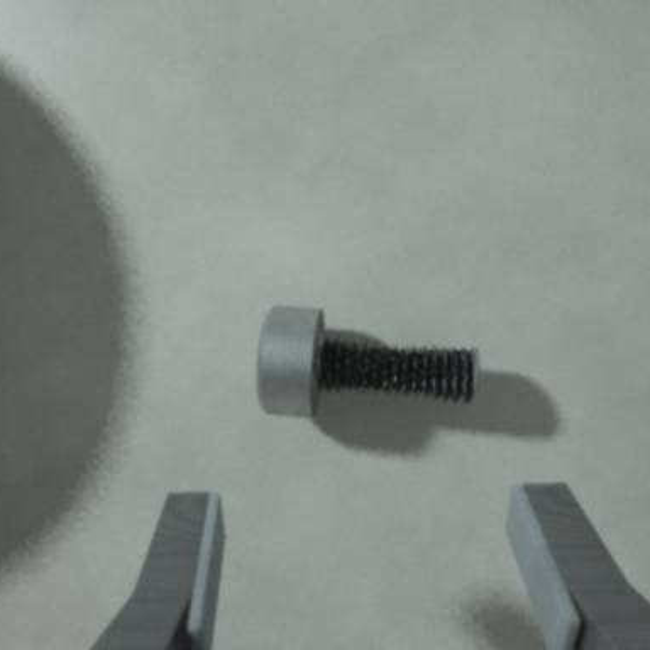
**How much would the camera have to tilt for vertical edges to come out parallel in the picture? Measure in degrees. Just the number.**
83

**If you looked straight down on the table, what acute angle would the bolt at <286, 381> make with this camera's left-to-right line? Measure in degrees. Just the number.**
4

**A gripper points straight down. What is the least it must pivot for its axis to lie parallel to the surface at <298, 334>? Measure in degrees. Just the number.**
54

